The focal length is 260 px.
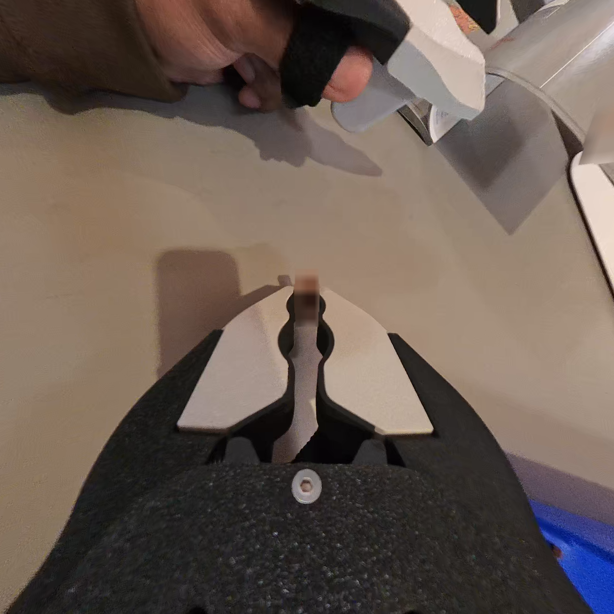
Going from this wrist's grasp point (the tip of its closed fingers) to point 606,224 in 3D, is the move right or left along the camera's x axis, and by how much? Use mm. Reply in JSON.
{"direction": "right", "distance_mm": 282}

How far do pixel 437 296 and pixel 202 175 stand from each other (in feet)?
0.626

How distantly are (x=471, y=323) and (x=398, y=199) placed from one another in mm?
114

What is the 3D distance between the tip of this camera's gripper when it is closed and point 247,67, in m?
0.133

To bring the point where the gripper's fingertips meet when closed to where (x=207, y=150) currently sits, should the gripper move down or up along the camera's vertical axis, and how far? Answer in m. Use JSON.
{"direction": "up", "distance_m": 0.098}

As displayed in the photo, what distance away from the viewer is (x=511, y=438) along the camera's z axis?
0.198 meters

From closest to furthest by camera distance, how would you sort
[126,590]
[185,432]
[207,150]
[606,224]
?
[126,590] < [185,432] < [207,150] < [606,224]

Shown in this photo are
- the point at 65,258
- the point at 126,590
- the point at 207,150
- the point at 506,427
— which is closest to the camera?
the point at 126,590

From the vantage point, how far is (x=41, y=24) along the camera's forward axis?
11.4 cm

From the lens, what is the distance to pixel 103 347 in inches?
5.83

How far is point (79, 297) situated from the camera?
0.487 feet

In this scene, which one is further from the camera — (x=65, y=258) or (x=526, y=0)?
(x=526, y=0)

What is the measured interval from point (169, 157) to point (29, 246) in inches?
3.75

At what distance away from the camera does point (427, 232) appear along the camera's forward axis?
0.205 metres

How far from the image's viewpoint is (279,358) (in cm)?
8.4

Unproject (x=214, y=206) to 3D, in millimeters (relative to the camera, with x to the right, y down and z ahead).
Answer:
(-62, -67, 171)

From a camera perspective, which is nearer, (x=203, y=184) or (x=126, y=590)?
(x=126, y=590)

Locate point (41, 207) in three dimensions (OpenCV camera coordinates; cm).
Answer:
(-15.4, -5.8, 15.0)

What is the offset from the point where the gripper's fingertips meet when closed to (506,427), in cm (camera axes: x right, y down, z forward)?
(15.4, 10.1, 5.4)

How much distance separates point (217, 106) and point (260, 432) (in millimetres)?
212

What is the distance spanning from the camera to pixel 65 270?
149mm

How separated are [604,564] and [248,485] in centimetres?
32.7

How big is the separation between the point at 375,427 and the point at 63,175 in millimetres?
215

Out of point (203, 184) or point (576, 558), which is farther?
point (576, 558)

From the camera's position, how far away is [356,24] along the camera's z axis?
97mm

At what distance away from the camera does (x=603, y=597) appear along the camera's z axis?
194 mm

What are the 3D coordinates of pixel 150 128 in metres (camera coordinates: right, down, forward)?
(-0.102, -0.116, 0.168)
